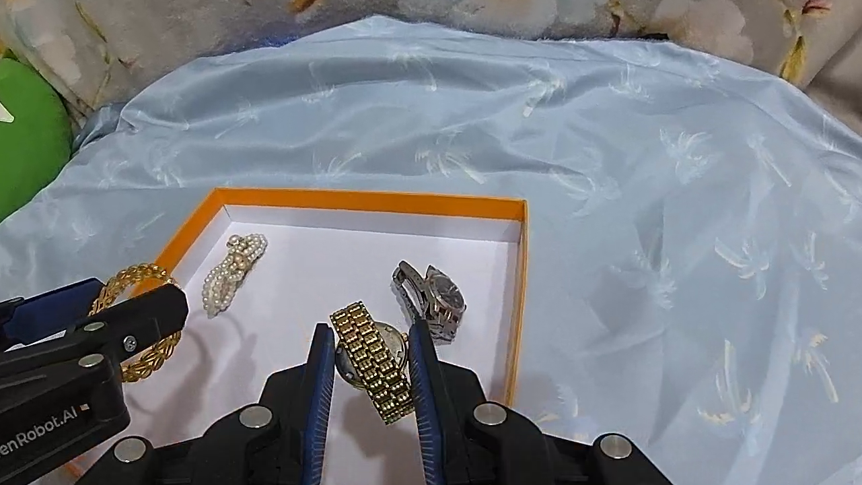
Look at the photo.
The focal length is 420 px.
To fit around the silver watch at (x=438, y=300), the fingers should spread 0.03m.
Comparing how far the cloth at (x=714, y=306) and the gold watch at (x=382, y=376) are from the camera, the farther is the cloth.
